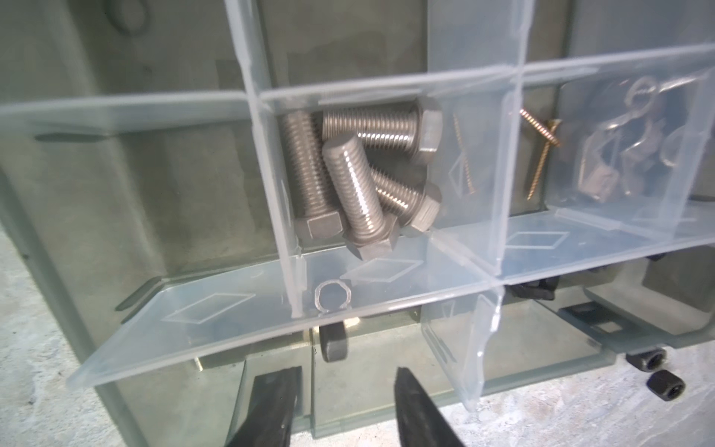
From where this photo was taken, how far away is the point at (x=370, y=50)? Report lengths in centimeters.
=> Depth: 11.1 cm.
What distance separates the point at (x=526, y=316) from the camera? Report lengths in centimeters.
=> The camera is 16.0 cm from the point at (x=526, y=316).
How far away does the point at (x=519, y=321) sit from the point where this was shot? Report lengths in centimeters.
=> Around 15.8 cm.
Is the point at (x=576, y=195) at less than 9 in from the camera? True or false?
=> True
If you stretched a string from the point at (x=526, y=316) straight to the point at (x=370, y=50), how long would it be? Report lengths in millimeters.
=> Approximately 171 mm.
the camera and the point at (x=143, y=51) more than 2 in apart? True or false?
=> True
